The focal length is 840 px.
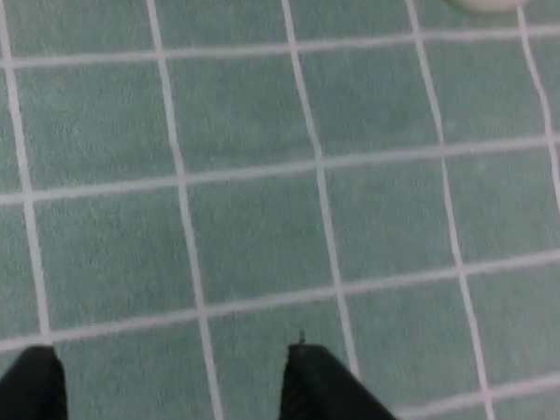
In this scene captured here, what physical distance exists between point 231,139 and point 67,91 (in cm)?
5.3

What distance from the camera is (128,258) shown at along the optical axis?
0.796 ft

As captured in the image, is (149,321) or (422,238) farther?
(422,238)

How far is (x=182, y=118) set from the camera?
258mm

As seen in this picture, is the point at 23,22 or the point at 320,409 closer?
the point at 320,409

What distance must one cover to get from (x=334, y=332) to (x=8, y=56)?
13.0 centimetres

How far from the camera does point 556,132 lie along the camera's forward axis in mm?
323

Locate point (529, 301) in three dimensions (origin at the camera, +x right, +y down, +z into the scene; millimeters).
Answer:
(84, 31, 305)

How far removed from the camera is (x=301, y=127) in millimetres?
276

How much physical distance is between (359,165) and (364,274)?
3.6 centimetres

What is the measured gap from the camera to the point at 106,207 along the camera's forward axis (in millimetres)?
242

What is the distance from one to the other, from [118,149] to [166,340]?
2.30 inches

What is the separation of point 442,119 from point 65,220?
138mm

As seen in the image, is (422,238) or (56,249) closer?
(56,249)

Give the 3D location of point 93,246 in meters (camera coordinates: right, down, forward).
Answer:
(-0.054, 0.011, 0.239)

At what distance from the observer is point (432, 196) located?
0.294 m

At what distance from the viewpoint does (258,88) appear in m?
0.271

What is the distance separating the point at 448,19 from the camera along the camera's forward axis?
1.016ft

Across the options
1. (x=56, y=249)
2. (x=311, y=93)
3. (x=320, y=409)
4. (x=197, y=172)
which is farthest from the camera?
(x=311, y=93)

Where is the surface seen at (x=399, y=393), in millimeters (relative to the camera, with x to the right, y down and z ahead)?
(37, 58, 276)

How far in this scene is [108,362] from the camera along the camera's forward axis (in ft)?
0.770

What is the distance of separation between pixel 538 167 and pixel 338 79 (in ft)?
0.271

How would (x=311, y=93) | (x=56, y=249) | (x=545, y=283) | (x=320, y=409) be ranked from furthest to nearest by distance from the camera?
(x=545, y=283) → (x=311, y=93) → (x=56, y=249) → (x=320, y=409)
